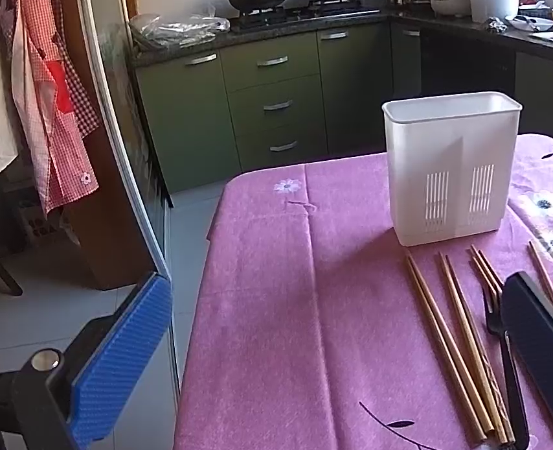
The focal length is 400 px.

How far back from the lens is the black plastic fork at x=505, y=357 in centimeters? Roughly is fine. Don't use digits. twenty-nine centimetres
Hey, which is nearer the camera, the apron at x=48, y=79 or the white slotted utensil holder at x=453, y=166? the white slotted utensil holder
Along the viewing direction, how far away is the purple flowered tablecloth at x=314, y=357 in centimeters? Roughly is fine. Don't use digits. thirty-five centimetres
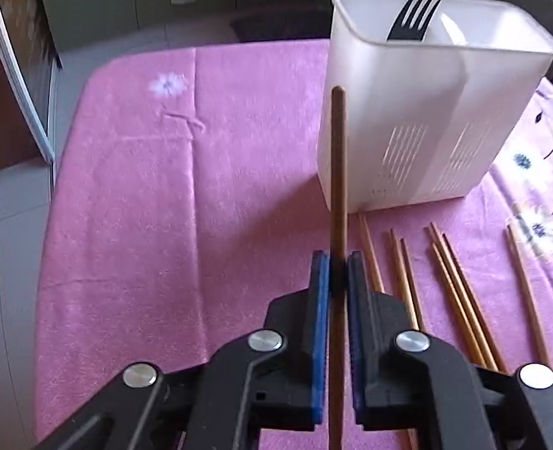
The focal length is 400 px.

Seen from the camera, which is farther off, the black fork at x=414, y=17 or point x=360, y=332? the black fork at x=414, y=17
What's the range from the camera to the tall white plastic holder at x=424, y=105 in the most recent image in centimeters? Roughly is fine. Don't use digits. twenty-one centimetres
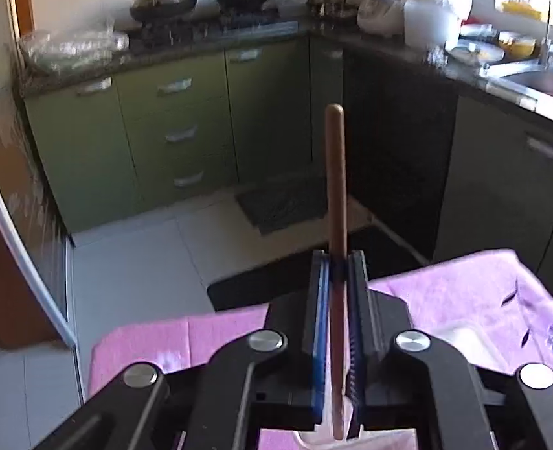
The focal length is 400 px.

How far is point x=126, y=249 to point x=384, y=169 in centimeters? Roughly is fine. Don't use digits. one hundred eighteen centimetres
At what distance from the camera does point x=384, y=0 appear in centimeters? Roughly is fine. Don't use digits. one hundred twenty-nine centimetres
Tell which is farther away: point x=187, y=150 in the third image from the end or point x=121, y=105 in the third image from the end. point x=187, y=150 in the third image from the end
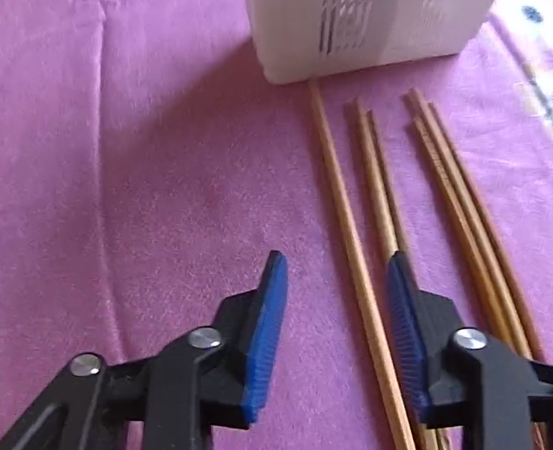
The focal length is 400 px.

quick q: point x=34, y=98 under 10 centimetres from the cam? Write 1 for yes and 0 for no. 0
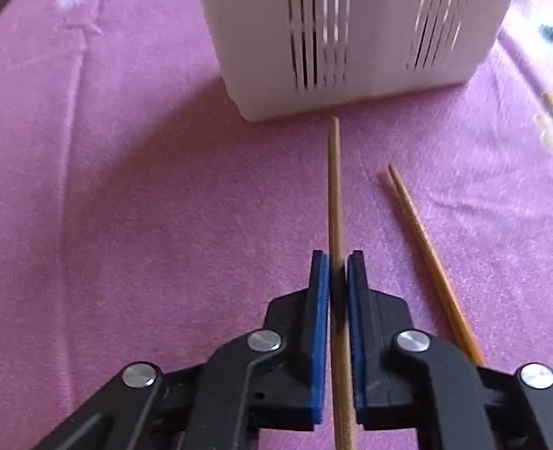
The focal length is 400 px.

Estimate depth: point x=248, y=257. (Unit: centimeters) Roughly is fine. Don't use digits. seventeen centimetres
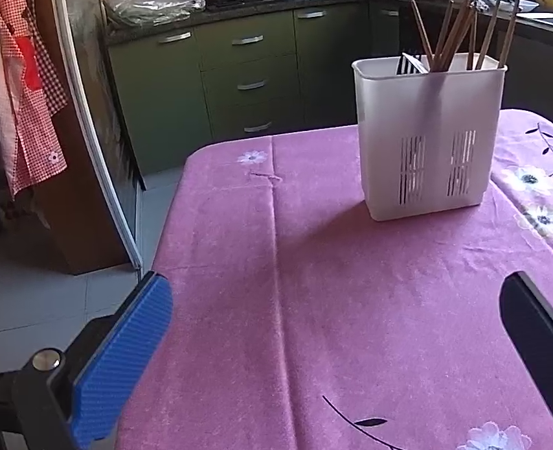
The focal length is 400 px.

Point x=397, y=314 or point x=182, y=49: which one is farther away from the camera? point x=182, y=49
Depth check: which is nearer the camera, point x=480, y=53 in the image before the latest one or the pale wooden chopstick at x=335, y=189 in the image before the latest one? the pale wooden chopstick at x=335, y=189 in the image before the latest one
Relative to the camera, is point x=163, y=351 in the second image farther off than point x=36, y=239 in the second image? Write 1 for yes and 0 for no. 0
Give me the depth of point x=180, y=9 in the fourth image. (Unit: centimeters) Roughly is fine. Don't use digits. twenty-four centimetres
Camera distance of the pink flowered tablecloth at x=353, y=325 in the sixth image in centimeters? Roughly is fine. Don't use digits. thirty-one centimetres
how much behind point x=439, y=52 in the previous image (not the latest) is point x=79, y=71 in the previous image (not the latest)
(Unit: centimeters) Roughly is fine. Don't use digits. seven centimetres
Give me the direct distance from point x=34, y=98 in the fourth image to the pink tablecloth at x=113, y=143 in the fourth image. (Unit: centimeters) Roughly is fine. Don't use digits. eight centimetres
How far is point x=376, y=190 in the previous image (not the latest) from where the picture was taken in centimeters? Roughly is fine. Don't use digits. seventeen centimetres
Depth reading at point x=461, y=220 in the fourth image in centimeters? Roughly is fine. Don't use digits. eighteen centimetres
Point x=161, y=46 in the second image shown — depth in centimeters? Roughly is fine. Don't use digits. one hundred sixty-one centimetres
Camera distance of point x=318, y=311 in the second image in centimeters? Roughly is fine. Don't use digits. nine centimetres
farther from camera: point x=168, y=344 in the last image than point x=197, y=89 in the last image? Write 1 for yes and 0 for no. 0
